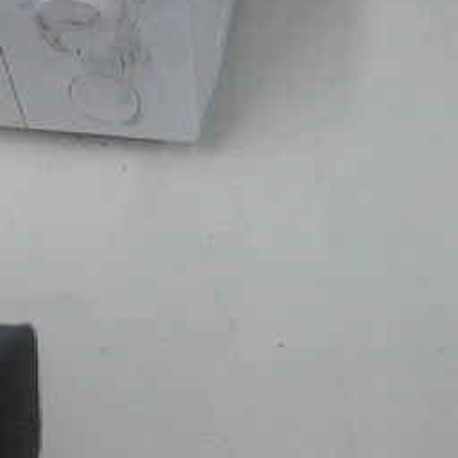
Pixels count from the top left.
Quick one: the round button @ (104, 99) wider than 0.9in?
yes
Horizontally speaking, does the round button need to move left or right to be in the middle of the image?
right
